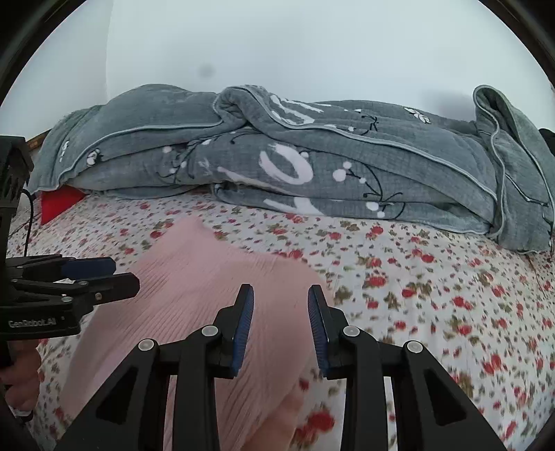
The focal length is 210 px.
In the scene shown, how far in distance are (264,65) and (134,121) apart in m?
0.427

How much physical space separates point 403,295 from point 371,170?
0.211 metres

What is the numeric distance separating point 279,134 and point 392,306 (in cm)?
33.1

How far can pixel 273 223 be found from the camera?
1.171 ft

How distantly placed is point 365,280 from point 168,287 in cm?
22.6

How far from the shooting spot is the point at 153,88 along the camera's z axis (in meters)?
0.440

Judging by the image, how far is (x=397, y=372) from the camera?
0.061 m

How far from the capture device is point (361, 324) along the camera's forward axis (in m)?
0.192

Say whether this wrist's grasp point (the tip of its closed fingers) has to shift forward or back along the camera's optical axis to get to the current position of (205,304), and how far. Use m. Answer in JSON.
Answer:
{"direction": "forward", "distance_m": 0.059}

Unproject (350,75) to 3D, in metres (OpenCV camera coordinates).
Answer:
(0.210, -0.487, 0.488)

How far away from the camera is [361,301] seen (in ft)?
0.712

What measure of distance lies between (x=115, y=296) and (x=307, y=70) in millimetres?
703

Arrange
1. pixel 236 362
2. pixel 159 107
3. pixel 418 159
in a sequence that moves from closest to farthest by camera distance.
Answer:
pixel 236 362 → pixel 418 159 → pixel 159 107

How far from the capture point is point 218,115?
40.0 cm

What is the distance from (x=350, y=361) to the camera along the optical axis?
0.066 metres

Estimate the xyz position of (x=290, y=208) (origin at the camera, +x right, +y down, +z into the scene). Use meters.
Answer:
(0.016, -0.049, 0.372)

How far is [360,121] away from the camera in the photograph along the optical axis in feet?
1.211

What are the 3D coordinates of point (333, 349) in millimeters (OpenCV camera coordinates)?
(20, 43, 71)

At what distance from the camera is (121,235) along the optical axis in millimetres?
329

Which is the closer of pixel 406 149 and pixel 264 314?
pixel 264 314

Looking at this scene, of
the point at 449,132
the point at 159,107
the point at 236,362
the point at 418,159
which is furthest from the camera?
the point at 159,107

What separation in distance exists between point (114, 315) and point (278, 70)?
0.717 m

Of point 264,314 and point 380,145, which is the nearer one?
point 264,314

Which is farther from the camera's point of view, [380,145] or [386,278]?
[380,145]

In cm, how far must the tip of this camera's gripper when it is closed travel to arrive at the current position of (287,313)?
6.7

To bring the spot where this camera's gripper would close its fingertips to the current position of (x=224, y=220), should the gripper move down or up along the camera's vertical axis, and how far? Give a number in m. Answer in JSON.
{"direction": "up", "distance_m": 0.065}

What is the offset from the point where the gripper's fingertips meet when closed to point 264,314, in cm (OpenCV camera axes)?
(-1.7, 3.4, 5.5)
